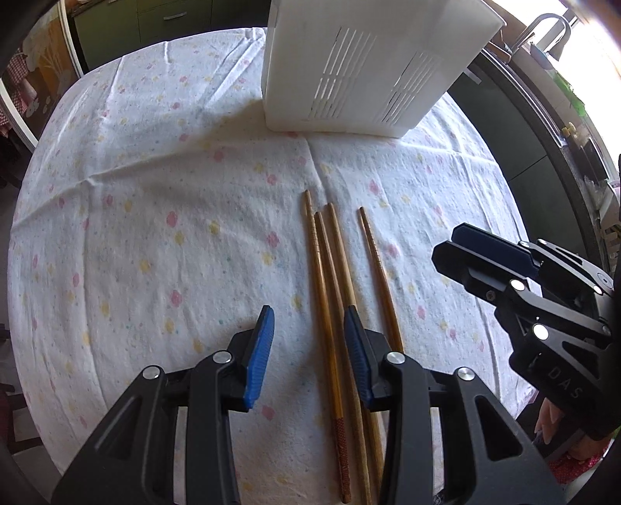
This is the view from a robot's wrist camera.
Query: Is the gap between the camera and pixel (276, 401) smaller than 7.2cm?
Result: No.
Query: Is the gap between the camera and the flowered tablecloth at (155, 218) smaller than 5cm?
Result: No.
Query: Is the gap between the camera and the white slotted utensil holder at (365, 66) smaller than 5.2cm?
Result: No.
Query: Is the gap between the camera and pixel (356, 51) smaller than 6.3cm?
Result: No.
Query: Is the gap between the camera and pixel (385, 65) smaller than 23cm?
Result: Yes.
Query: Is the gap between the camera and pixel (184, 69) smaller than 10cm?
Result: No.
